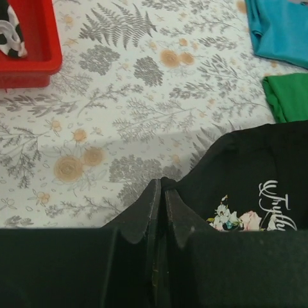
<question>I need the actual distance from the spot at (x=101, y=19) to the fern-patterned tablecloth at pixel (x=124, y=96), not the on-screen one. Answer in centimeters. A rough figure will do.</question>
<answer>15</answer>
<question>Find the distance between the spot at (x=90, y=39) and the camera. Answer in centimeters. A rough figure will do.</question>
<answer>44</answer>
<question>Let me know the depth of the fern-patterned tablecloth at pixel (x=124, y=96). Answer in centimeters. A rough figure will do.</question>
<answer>44</answer>
